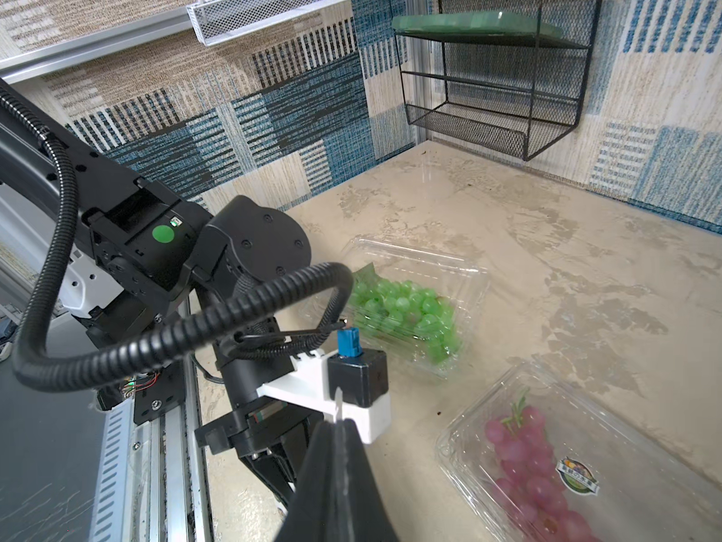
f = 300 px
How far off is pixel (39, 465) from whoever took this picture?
The camera is 15.1 in from pixel (39, 465).
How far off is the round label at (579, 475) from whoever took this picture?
The camera is 11.4 in from the round label at (579, 475).
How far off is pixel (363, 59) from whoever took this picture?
The camera is 28.8 in from pixel (363, 59).
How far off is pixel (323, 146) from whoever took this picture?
The camera is 30.8 in from pixel (323, 146).
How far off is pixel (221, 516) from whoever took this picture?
The camera is 12.3 in from pixel (221, 516).
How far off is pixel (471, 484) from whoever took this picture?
The camera is 11.7 in from pixel (471, 484).
